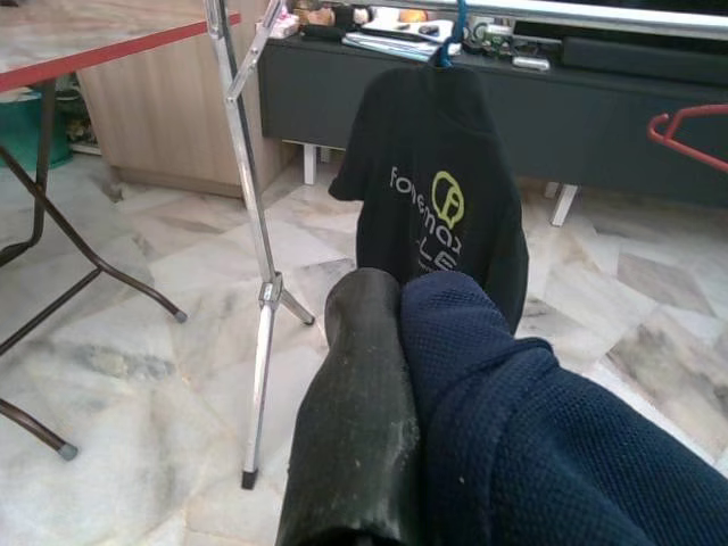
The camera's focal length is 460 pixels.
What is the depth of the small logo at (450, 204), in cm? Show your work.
Real size: about 6.5 cm
Edge pixels: (435, 174), (459, 221)
Size in pixels = sqrt((459 - 435)^2 + (221 - 174)^2) = 53 px
Depth = focal length * real size / size in pixels = 460 * 6.5 / 53 = 56.4 cm
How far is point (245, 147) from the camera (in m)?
0.622
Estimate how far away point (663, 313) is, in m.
1.327
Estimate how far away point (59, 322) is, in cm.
112.3
